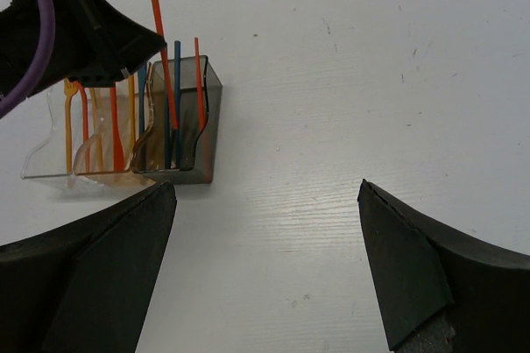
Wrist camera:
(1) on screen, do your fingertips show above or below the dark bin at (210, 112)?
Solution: Below
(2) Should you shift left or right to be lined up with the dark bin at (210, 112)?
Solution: Left
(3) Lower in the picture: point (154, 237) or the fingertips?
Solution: Point (154, 237)
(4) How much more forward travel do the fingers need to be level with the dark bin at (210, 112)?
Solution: 238 millimeters
